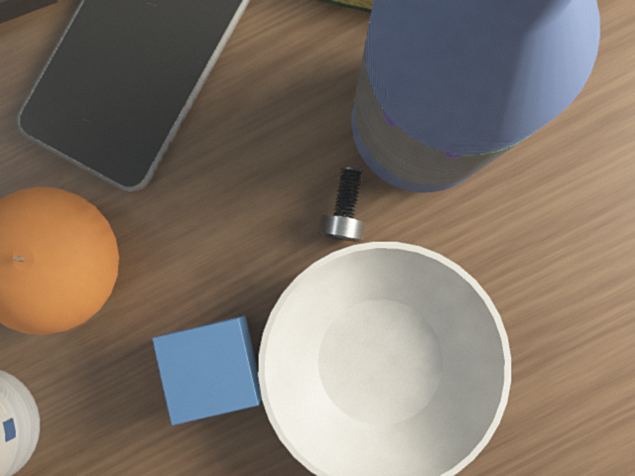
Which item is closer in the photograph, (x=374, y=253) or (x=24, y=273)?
(x=24, y=273)

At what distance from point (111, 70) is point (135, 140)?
3.8 cm

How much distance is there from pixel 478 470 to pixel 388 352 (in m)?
0.077

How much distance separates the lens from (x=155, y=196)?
0.506 metres

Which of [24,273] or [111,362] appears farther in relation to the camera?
[111,362]

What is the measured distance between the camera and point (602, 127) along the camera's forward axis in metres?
0.507

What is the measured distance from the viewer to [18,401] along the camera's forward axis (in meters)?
0.478

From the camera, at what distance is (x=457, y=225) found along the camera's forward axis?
19.88 inches

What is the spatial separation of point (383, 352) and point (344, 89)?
138 millimetres

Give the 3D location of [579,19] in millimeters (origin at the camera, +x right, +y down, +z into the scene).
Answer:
(77, -65, 287)

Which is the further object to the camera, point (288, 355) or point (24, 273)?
point (288, 355)

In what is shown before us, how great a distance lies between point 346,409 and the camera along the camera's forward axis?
497mm

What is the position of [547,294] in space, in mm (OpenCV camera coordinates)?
(119, 29, 503)

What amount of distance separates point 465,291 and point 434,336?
3.7 centimetres

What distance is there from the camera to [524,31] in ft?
0.874

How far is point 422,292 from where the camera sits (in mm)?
492

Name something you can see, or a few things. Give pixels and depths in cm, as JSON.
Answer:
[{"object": "bolt", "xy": [344, 209], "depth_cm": 48.8}, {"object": "bowl", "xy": [384, 364], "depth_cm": 49.8}]

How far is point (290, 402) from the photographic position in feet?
1.576
